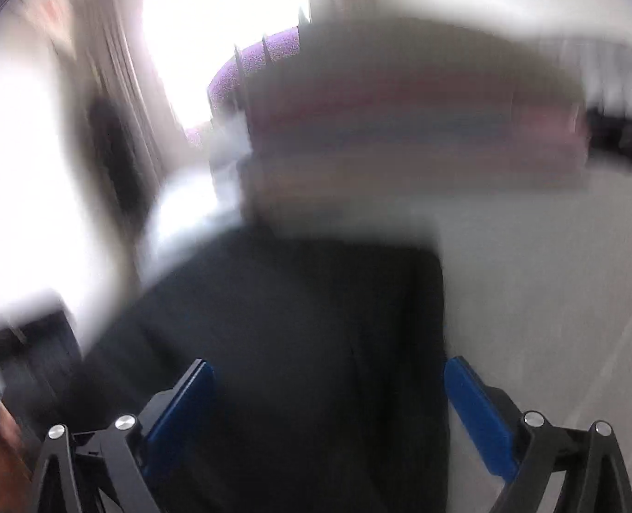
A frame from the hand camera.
Report the depth value at point (449, 375). Use cm.
Answer:
around 11 cm
Distance from camera to point (276, 130) minus distance to point (157, 426): what is it (cm)?
Answer:
around 55 cm
what is distance of point (463, 412) to the camera
Use cm.
Answer:
around 9 cm
Give the depth of point (274, 163) relative to the camera. Use cm.
Answer:
around 62 cm
distance camera point (140, 185)
Use cm.
Answer:
around 158 cm
What's the depth to point (243, 72) (cm)?
Answer:
around 55 cm
